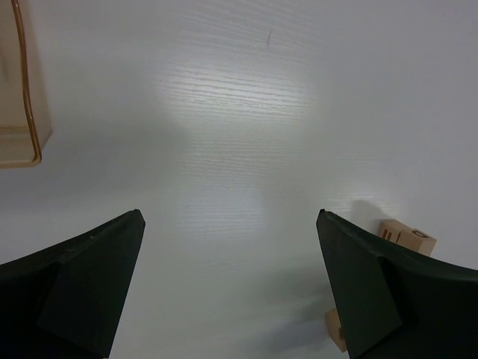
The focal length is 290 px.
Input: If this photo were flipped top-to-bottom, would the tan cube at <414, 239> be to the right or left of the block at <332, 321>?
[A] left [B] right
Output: [B]
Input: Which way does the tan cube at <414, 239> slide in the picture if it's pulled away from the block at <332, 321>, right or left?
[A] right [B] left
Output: [A]
